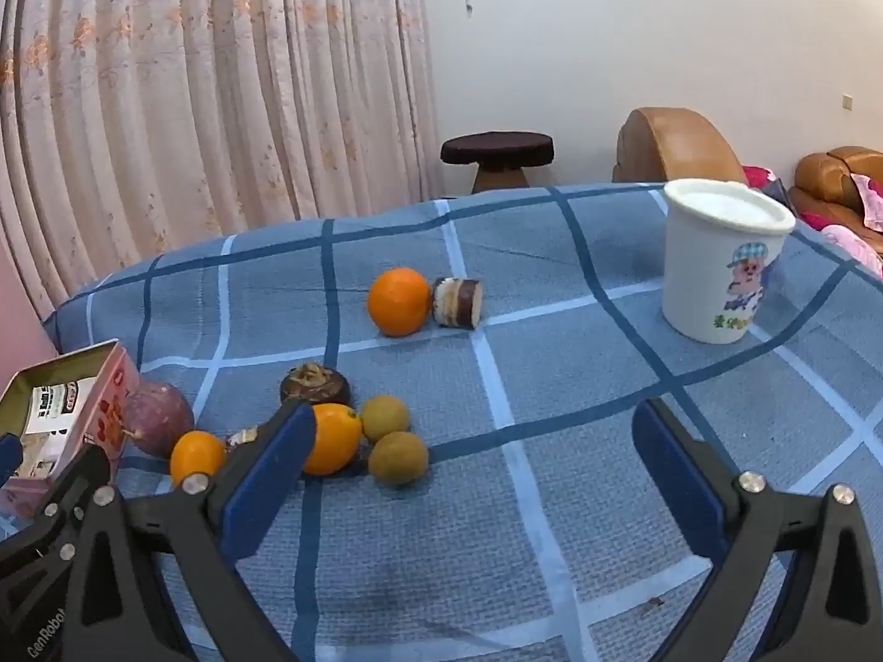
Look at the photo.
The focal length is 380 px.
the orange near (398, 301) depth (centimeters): 26
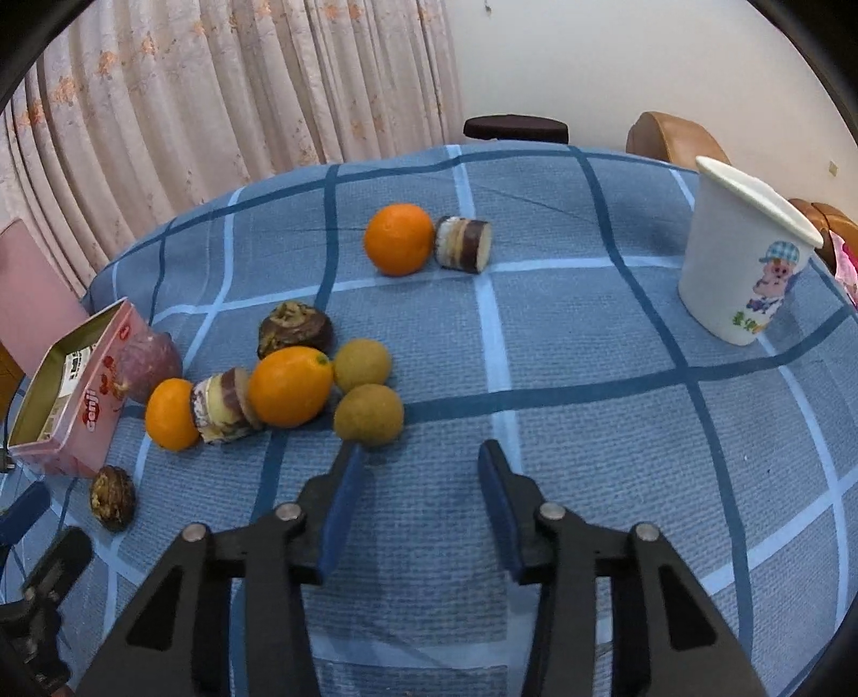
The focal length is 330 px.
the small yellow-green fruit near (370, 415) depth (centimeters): 13
